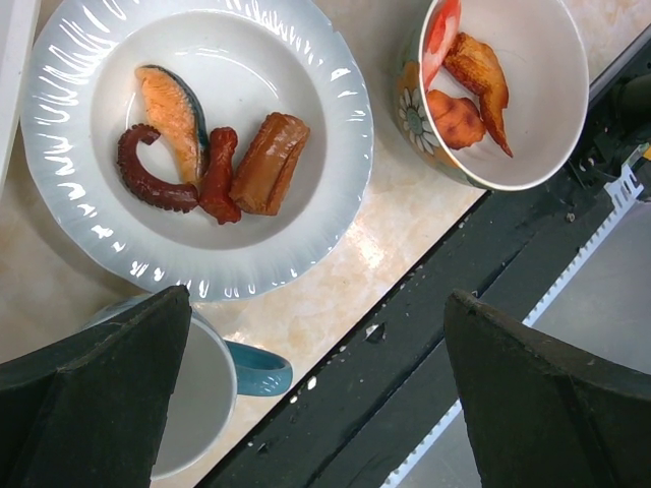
1. The white plate at column 258, row 53 right of the gripper? Answer in JSON.
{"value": false}
2. The blue-handled mug is on the left or the right of the end effector? Answer in JSON.
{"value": "left"}
3. Advance the TCP 0.13 m along its approach direction: would it remain short of the white plate at column 258, row 53? Answer in JSON.
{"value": true}
